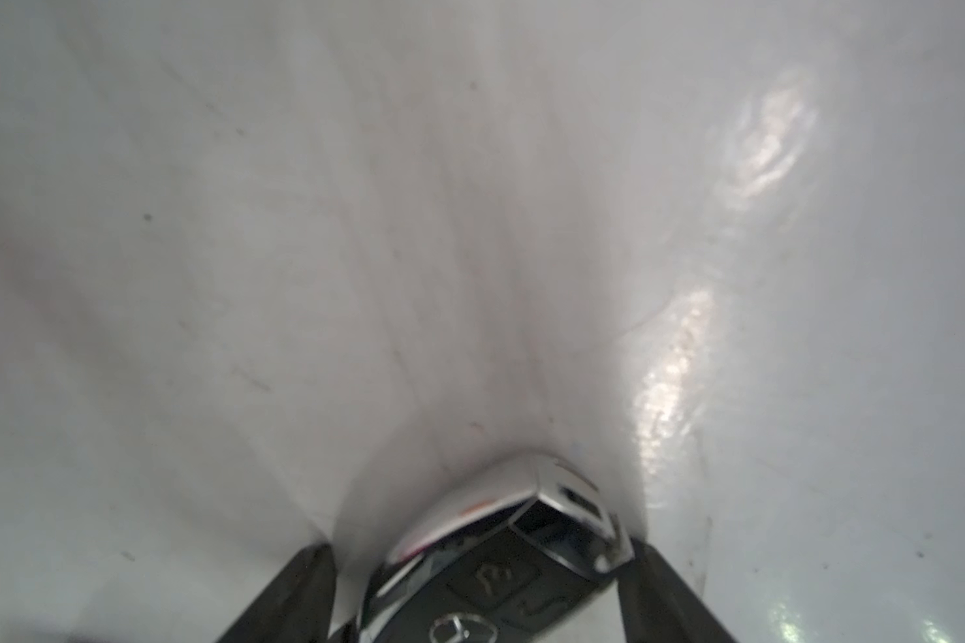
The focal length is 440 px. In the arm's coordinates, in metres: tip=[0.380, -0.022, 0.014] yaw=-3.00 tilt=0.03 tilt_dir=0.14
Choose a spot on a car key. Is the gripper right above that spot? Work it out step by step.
Car key: at (492, 576)
Where the gripper would land: (484, 565)
Gap right in the picture ~ 0.002 m
Gap up in the picture ~ 0.018 m (as if seen from straight overhead; perspective puts the point's pixel below the landing spot)
Picture right, in the arm's axes = (cos(yaw), sin(yaw)) = (cos(-3.00), sin(-3.00)) = (-0.990, -0.141)
Picture up, in the arm's axes = (-sin(yaw), cos(yaw)) = (0.141, -0.990)
Move = gap right * picture right + gap up * picture up = 0.002 * (-0.990, -0.141) + 0.018 * (0.141, -0.990) = (0.001, -0.018) m
Goal = tip + move = (0.380, -0.022) + (0.001, -0.018) = (0.381, -0.040) m
Length of the move = sqrt(0.001**2 + (-0.018)**2) = 0.018 m
Lined up (within 0.02 m)? 0.018 < 0.02, so yes
